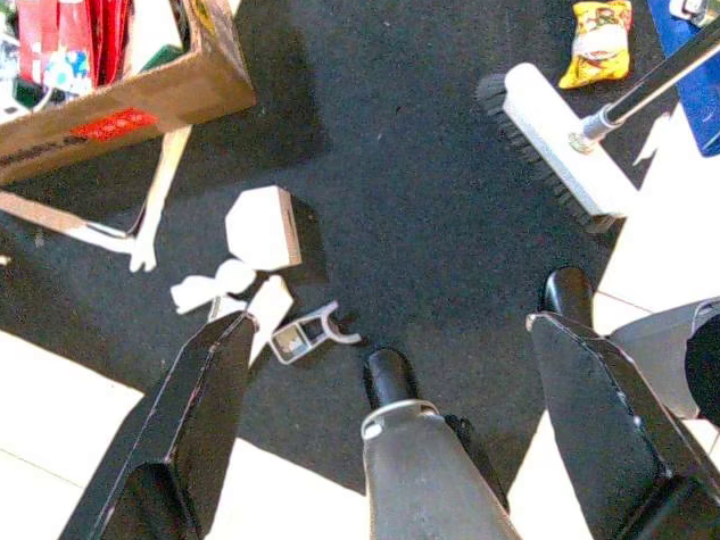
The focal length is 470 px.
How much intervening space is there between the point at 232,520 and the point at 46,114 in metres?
0.60

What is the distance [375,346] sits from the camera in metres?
0.66

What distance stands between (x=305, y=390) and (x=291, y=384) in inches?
0.84

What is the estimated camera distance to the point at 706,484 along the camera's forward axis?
0.06m

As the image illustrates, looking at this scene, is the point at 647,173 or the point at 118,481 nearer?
the point at 118,481

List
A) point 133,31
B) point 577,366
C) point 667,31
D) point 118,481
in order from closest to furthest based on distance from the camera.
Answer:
point 118,481 → point 577,366 → point 133,31 → point 667,31

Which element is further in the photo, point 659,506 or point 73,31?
point 73,31

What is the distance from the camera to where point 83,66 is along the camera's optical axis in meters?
0.54

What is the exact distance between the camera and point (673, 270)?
0.62 meters

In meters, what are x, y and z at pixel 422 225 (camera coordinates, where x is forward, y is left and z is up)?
(0.643, -0.087, 0.062)

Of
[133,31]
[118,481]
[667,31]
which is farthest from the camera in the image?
[667,31]

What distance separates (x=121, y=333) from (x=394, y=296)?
0.41 m

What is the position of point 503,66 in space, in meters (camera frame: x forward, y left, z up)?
(0.624, -0.196, 0.279)

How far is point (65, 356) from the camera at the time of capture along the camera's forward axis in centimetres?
70.6

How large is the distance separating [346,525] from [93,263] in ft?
1.78

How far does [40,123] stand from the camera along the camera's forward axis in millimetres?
525

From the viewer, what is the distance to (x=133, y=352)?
0.69 m

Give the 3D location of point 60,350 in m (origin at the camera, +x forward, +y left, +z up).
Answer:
(0.706, 0.457, -0.124)

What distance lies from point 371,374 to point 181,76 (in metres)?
0.43

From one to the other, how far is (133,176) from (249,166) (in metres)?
0.18

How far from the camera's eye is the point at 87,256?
692 mm

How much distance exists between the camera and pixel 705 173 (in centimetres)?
61.4

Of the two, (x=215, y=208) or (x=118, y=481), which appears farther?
(x=215, y=208)
